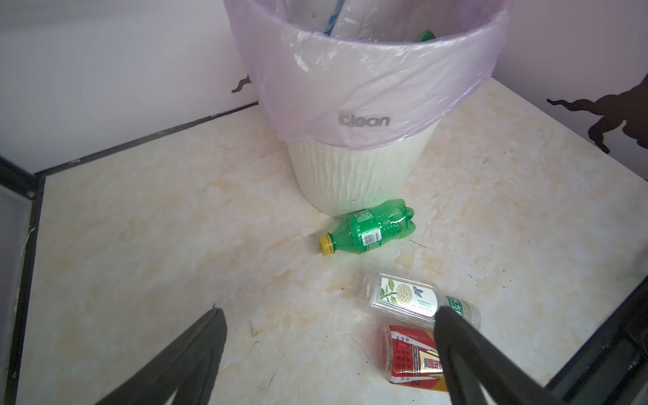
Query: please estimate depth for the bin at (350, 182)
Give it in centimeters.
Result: about 31.4 centimeters
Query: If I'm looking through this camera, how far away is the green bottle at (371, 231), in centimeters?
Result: about 34.8 centimeters
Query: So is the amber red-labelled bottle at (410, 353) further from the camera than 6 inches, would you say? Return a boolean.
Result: true
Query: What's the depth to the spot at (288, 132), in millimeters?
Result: about 255 millimeters
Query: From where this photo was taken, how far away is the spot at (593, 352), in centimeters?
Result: about 32.1 centimeters
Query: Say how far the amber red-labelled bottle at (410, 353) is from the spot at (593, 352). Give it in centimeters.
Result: about 28.3 centimeters
